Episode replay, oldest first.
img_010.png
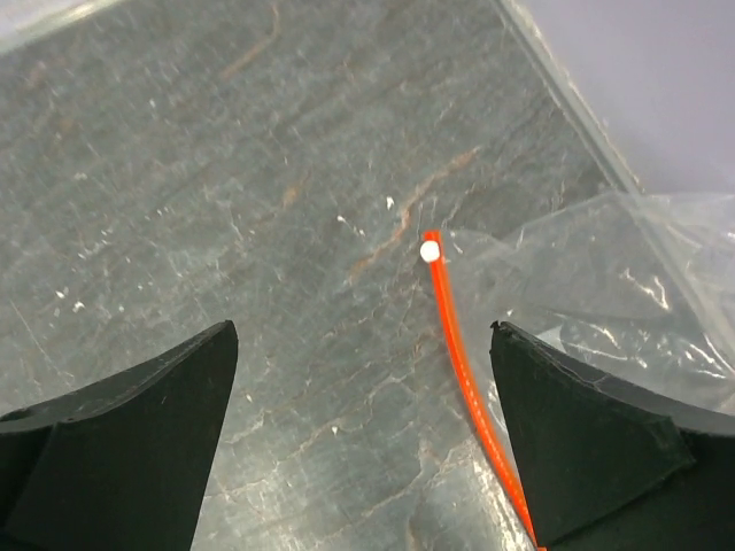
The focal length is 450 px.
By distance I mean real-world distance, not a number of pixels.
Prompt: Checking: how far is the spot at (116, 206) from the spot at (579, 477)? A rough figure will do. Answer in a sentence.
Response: The distance separating the spot at (116, 206) and the spot at (579, 477) is roughly 483 mm.

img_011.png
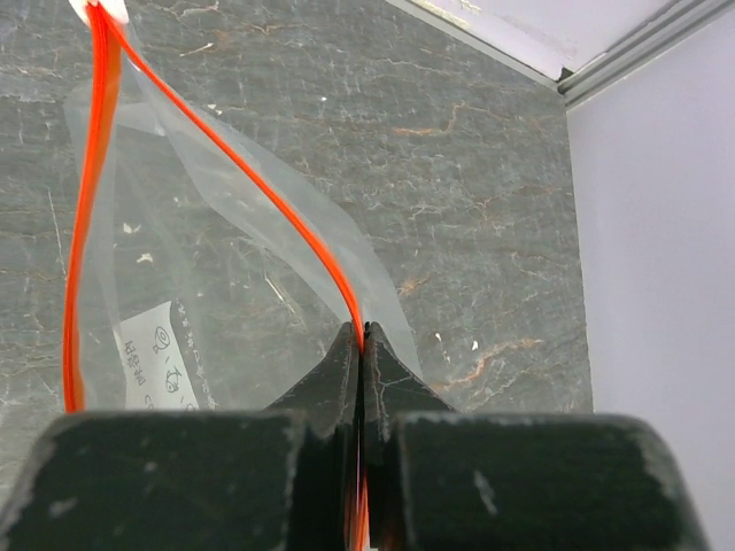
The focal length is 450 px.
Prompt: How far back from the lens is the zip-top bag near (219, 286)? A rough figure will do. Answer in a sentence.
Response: The z-distance from the camera to the zip-top bag near (219, 286) is 347 mm.

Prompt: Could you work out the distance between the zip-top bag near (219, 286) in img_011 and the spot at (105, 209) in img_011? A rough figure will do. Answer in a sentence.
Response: Measured point to point, the zip-top bag near (219, 286) in img_011 and the spot at (105, 209) in img_011 are 97 mm apart.

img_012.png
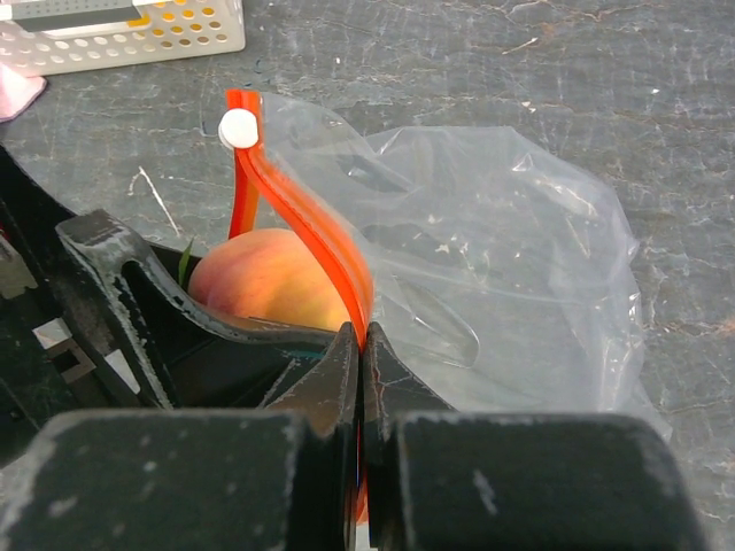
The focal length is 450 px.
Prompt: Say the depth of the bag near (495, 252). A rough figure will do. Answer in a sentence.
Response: Along the camera's viewing axis, the bag near (495, 252) is 353 mm out.

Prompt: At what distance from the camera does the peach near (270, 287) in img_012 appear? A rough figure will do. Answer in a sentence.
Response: From the look of it, the peach near (270, 287) in img_012 is 177 mm from the camera.

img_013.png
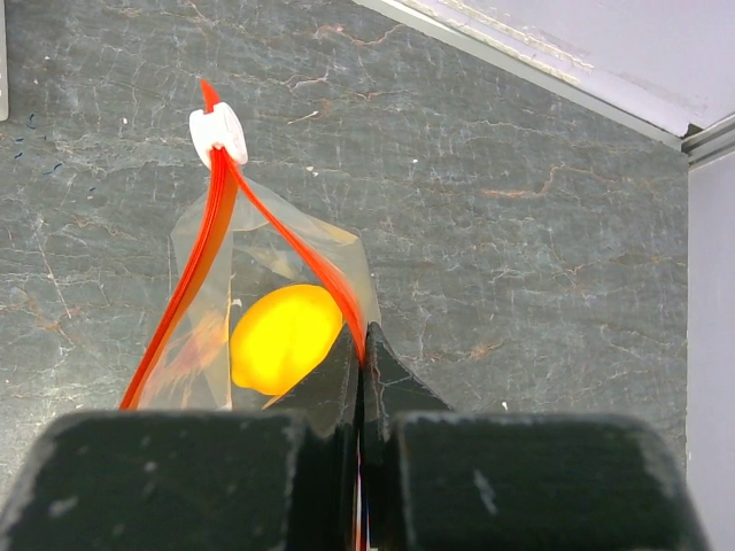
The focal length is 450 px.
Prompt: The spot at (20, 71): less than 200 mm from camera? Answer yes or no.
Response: No

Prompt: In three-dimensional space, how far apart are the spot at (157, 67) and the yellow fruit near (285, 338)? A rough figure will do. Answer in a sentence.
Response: A straight line from the spot at (157, 67) to the yellow fruit near (285, 338) would be 282 mm long.

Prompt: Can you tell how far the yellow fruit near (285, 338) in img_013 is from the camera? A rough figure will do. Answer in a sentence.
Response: Along the camera's viewing axis, the yellow fruit near (285, 338) in img_013 is 303 mm out.

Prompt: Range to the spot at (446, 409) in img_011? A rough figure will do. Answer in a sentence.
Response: In camera coordinates, the spot at (446, 409) in img_011 has a depth of 81 mm.

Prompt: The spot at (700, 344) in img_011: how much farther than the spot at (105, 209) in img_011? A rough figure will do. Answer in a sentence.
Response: The additional distance from the camera to the spot at (700, 344) in img_011, beyond the spot at (105, 209) in img_011, is 152 mm.

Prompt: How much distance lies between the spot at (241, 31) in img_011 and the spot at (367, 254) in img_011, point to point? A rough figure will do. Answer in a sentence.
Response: A straight line from the spot at (241, 31) in img_011 to the spot at (367, 254) in img_011 would be 234 mm long.

